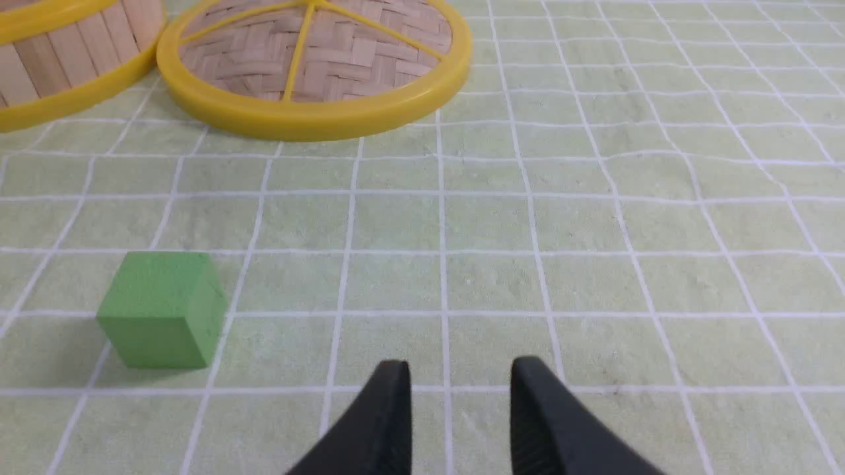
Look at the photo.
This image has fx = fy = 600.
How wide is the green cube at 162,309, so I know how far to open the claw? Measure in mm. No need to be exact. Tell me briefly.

50mm or so.

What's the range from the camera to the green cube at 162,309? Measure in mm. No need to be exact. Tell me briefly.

Maybe 226mm.

